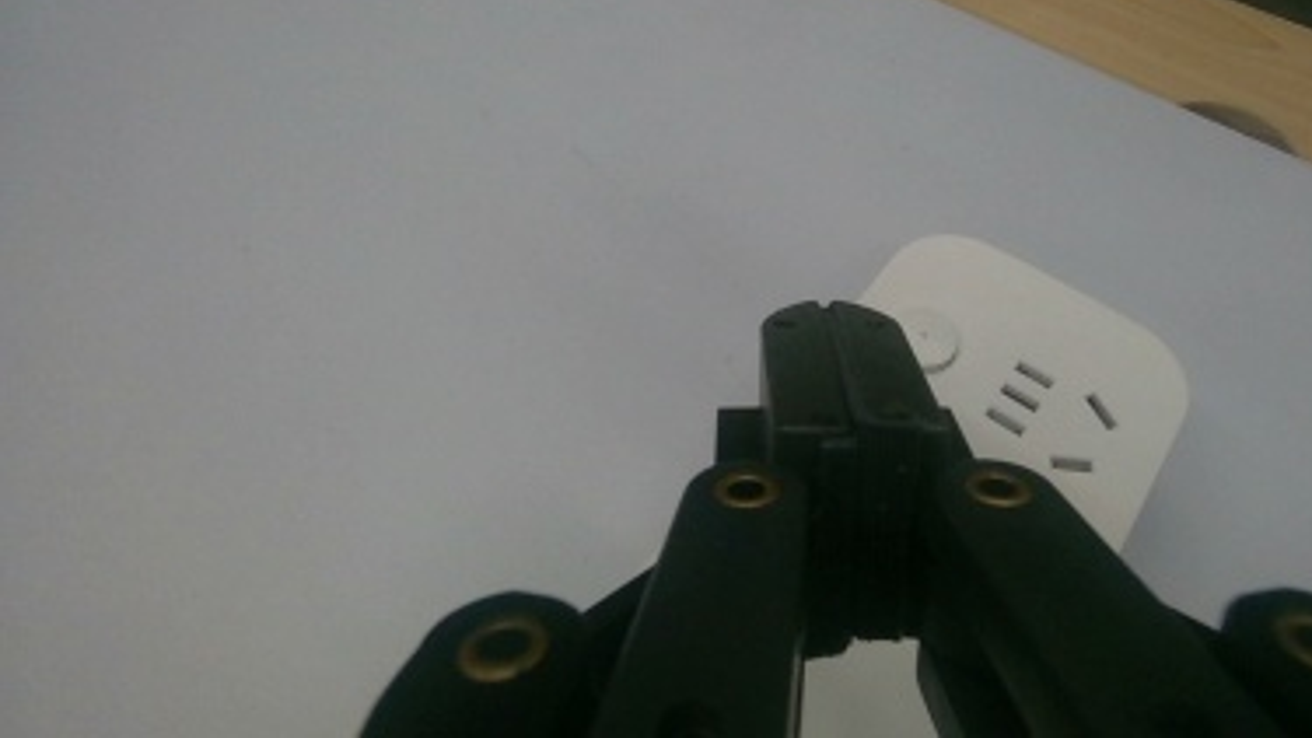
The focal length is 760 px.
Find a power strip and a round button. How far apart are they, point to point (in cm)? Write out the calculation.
Power strip: pixel (1058, 379), depth ≈ 15.2 cm
Round button: pixel (928, 330), depth ≈ 15.7 cm
Gap in the image plane ≈ 2.7 cm
Depth gap = 15.7 - 15.2 = 0.5 cm
Distance = sqrt(gap in the image plane^2 + depth gap^2) = sqrt(2.7^2 + 0.5^2) = 2.7 cm
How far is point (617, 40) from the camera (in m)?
0.26
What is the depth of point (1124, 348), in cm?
15.6
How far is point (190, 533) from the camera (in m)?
0.17
